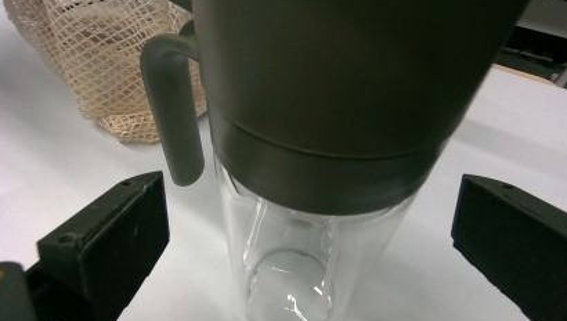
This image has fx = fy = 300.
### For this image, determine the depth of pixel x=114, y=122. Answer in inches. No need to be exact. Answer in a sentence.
Pixel x=114, y=122 appears at a camera distance of 9 inches.

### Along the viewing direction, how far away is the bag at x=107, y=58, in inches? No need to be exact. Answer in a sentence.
The camera is separated from the bag at x=107, y=58 by 9 inches.

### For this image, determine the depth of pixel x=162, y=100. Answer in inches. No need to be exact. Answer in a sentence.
Measured from the camera, pixel x=162, y=100 is 4 inches away.

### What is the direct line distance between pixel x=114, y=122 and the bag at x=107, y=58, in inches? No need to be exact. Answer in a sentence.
A straight line from pixel x=114, y=122 to the bag at x=107, y=58 would be 2 inches long.

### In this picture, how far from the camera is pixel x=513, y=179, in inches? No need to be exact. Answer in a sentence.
The camera is separated from pixel x=513, y=179 by 9 inches.

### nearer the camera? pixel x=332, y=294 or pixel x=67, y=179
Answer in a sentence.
Between pixel x=332, y=294 and pixel x=67, y=179, the one closer to the camera is pixel x=332, y=294.

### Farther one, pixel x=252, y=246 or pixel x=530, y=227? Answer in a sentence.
Between pixel x=252, y=246 and pixel x=530, y=227, the greater distance from the camera belongs to pixel x=252, y=246.

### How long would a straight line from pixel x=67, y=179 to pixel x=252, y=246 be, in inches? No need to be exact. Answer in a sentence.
A straight line from pixel x=67, y=179 to pixel x=252, y=246 would be 6 inches long.

